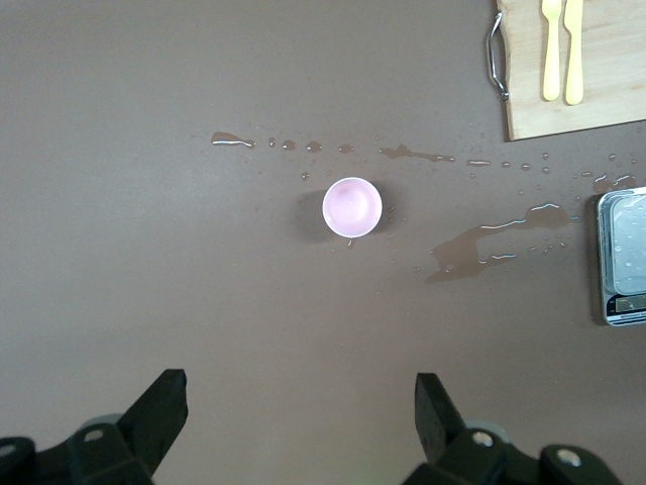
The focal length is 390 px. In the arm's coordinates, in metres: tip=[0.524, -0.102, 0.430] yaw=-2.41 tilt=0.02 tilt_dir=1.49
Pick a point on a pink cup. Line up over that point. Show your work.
Pink cup: pixel (353, 201)
Where the gripper would land: (324, 257)
Error right in the picture ≈ 0.044 m
Error up in the picture ≈ 0.084 m
Picture right, in the arm's axes = (cos(yaw), sin(yaw)) = (cos(-2.41), sin(-2.41)) = (-0.744, -0.668)
Picture up, in the arm's axes = (-sin(yaw), cos(yaw)) = (0.668, -0.744)
Move = error right * picture right + error up * picture up = 0.044 * (-0.744, -0.668) + 0.084 * (0.668, -0.744) = (0.023, -0.092) m
New position = tip + move = (0.524, -0.102) + (0.023, -0.092) = (0.547, -0.194) m
Distance to move = sqrt(0.023^2 + (-0.092)^2) = 0.095 m
Already lined up (within 0.02 m)? 0.095 >= 0.02, so no
